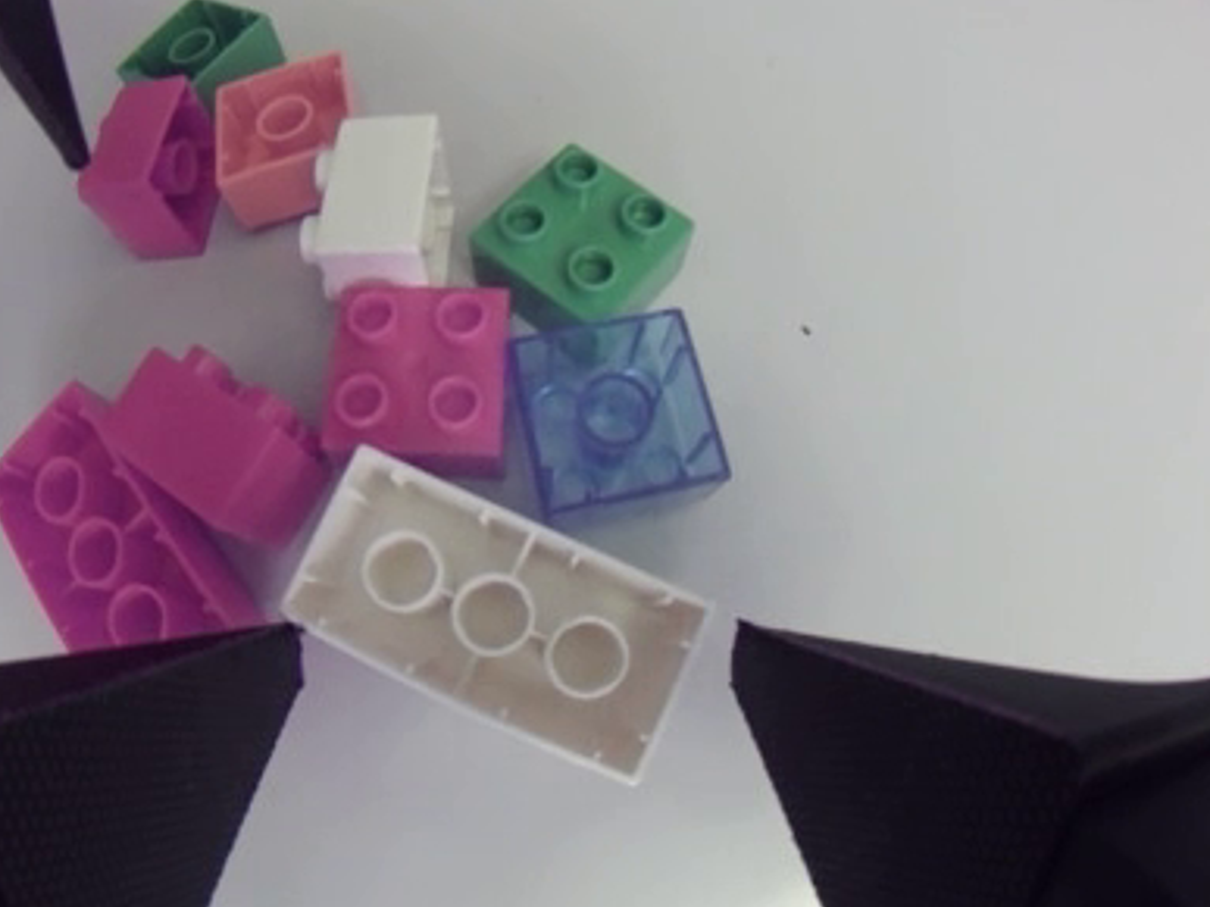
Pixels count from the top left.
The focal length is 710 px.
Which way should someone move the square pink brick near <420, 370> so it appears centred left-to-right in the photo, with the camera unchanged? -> right
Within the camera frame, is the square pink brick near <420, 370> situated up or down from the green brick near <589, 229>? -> down
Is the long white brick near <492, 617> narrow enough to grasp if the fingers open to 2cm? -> no
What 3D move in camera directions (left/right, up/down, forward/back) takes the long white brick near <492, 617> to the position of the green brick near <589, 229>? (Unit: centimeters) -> right by 1.7cm, up by 6.7cm and forward by 2.3cm
